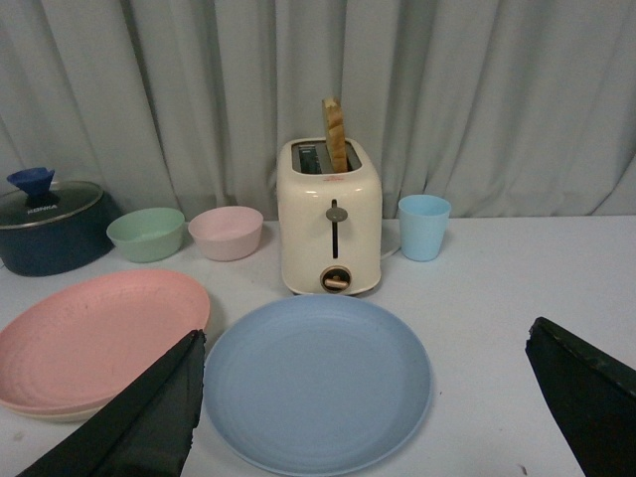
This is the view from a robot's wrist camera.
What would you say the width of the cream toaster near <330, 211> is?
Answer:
126 mm
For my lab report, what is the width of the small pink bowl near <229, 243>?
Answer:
113 mm
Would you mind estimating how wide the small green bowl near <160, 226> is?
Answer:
115 mm
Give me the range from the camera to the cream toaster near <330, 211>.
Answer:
447 mm
